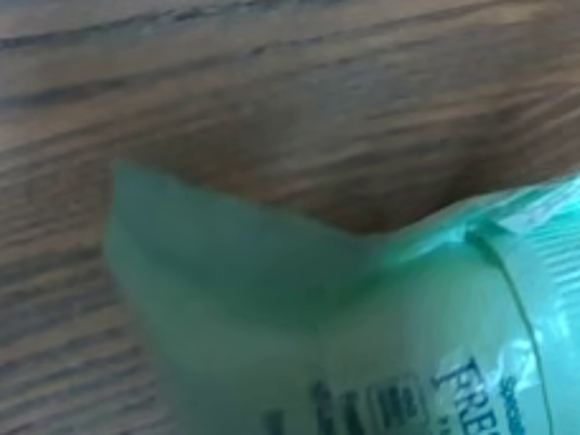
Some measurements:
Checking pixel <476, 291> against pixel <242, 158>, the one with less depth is pixel <476, 291>.
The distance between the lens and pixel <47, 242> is 16.7 centimetres.
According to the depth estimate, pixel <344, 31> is 16.9 centimetres from the camera.
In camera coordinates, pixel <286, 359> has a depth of 6.7 centimetres.
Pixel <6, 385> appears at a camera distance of 17.0 centimetres.
